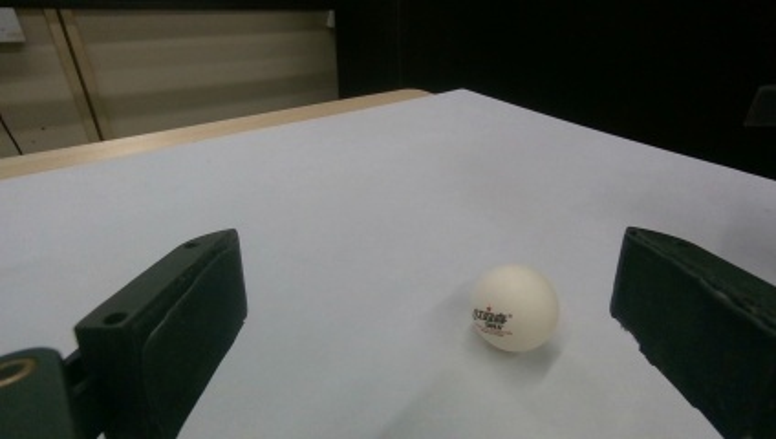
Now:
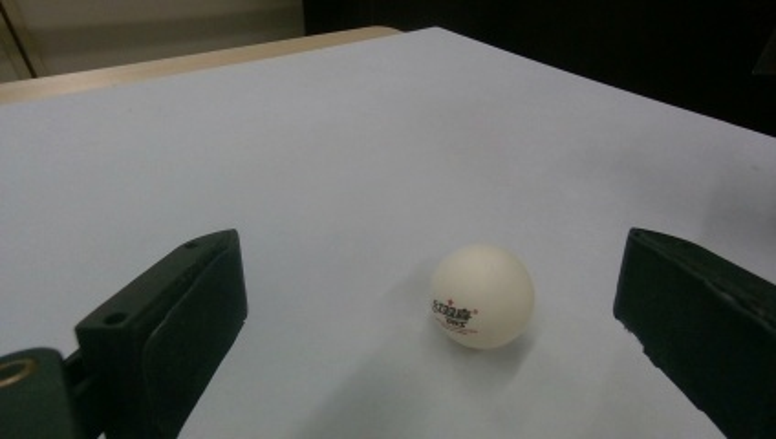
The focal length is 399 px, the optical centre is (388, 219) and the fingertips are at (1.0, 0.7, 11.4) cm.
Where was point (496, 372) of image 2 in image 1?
[530, 374]
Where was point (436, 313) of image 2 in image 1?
[477, 320]
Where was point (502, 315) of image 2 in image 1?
[532, 321]
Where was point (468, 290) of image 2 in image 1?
[503, 297]
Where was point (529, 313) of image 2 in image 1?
[556, 321]
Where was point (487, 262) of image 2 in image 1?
[519, 276]
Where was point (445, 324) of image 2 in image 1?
[484, 329]
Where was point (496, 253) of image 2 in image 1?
[527, 270]
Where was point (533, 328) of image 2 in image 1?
[560, 336]
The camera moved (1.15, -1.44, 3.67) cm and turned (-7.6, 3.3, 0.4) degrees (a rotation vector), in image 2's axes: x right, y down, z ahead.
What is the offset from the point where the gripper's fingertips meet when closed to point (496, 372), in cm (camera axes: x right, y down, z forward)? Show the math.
In image 1: (530, 374)
Lens distortion: small
Without the rotation = (530, 374) rotated by (7.6, -3.3, -0.4) degrees = (500, 313)
Disparity in y = 313 - 372 = -59 px
Pixels from centre = 313 - 219 = 94 px
Depth = (focal length * move down - pixels from centre * move ahead) / disparity = (399 * (-1.44) - 94 * 3.67) / (-59) = (-574.56 - 344.98) / (-59) = -919.54 / (-59) = 15.6 cm
Right of the camera = (x - centre x) * depth / focal length = (496 - 388) * 15.6 / 399 = 4.2 cm
Down from the camera = (y - centre y) * depth / focal length = (372 - 219) * 15.6 / 399 = 6.0 cm
From the fingertips = (right, down, depth) - fingertips = (4.2, 6.0, 15.6) - (1.0, 0.7, 11.4) = (3.2, 5.3, 4.2) cm
Between the fingers? no
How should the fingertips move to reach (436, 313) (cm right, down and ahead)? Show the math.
In image 1: (477, 320)
Lens distortion: small
Without the rotation = (477, 320) rotated by (7.6, -3.3, -0.4) degrees = (452, 264)
Disparity in y = 264 - 313 = -49 px
Pixels from centre = 264 - 219 = 45 px
Depth = (focal length * move down - pixels from centre * move ahead) / disparity = (399 * (-1.44) - 45 * 3.67) / (-49) = (-574.56 - 165.15) / (-49) = -739.71 / (-49) = 15.1 cm
Right of the camera = (x - centre x) * depth / focal length = (436 - 388) * 15.1 / 399 = 1.8 cm
Down from the camera = (y - centre y) * depth / focal length = (313 - 219) * 15.1 / 399 = 3.6 cm
From the fingertips = (right, down, depth) - fingertips = (1.8, 3.6, 15.1) - (1.0, 0.7, 11.4) = (0.8, 2.9, 3.7) cm
Between the fingers? no
